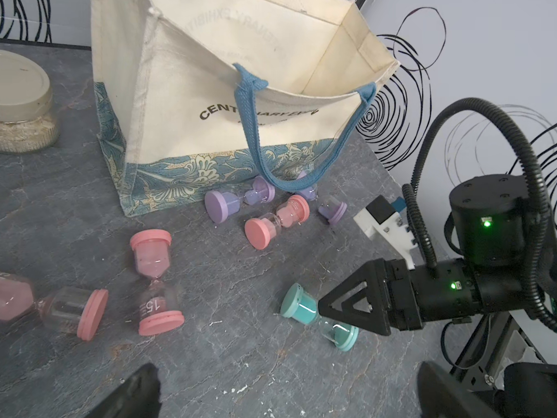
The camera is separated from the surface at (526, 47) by forty-nine centimetres.
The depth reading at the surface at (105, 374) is twenty-seven centimetres.
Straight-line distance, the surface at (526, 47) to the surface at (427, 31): nineteen centimetres.
